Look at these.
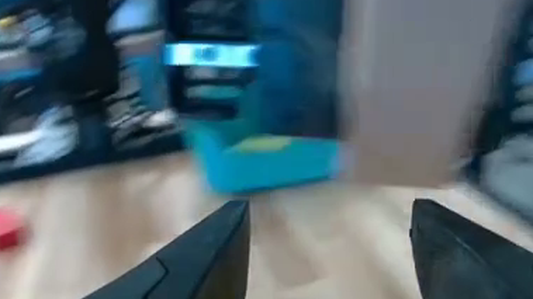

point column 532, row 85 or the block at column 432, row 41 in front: the block at column 432, row 41
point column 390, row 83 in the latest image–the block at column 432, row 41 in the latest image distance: 13 mm
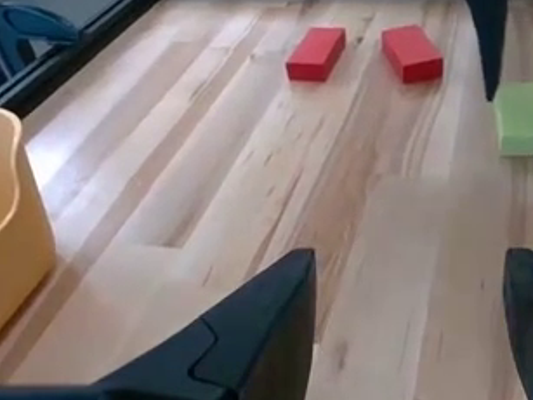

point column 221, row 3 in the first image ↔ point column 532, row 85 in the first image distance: 127 mm
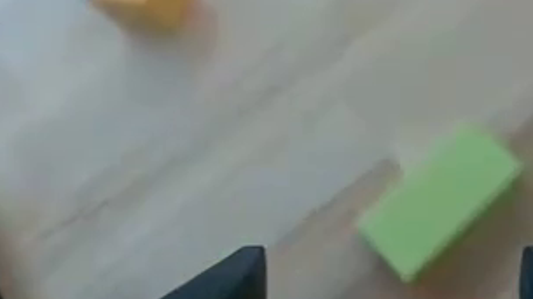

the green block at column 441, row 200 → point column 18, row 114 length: 208 mm
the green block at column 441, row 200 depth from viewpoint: 203 mm
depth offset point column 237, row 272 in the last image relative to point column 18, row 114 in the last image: -202 mm
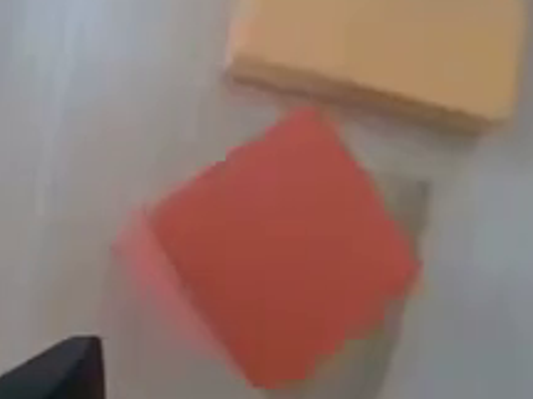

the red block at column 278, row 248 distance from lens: 107 mm
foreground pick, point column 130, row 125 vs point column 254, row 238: point column 254, row 238
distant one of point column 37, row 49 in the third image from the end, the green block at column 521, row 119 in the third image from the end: point column 37, row 49 in the third image from the end
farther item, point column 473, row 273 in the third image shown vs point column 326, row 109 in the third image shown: point column 326, row 109 in the third image shown
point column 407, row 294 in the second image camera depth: 258 mm
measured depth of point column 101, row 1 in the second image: 2988 mm
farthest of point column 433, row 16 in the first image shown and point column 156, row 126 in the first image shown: point column 156, row 126 in the first image shown
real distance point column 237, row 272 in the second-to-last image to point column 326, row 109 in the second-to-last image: 159 mm
